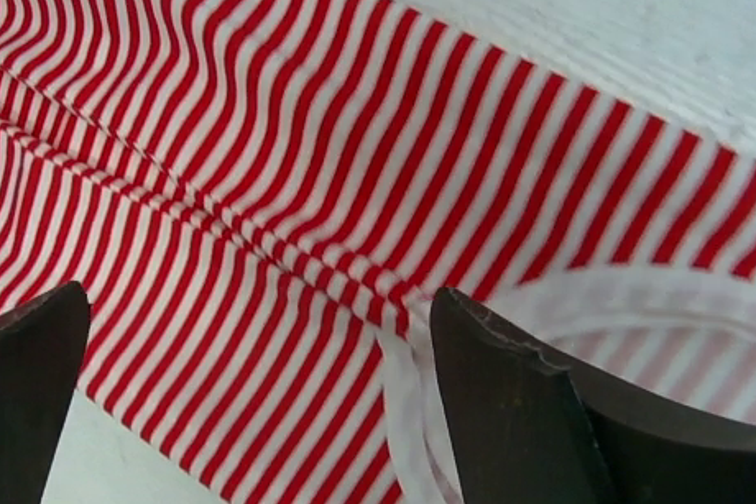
How far away from the fingertips is the striped cloth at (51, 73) in inches?
Answer: 6.6 inches
